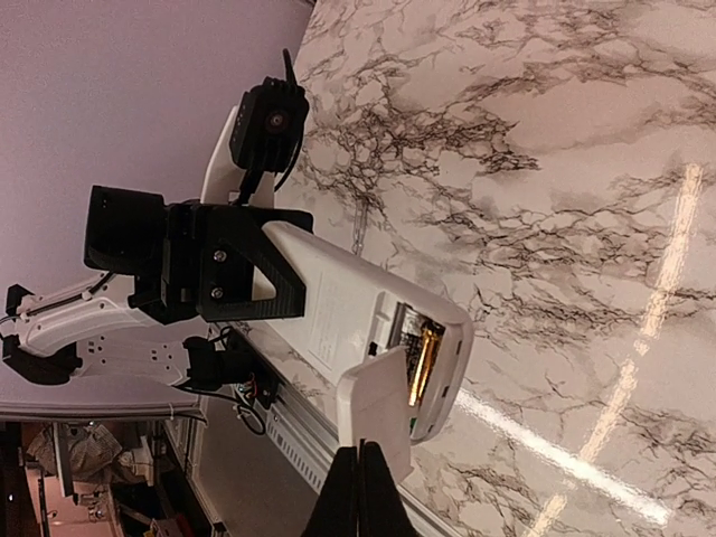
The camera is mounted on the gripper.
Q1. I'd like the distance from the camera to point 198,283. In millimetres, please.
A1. Maybe 221 mm.

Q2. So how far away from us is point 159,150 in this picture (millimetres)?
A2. 665 mm from the camera.

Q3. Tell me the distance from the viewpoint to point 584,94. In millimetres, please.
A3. Roughly 294 mm.

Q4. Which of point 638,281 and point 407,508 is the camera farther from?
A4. Point 407,508 is farther.

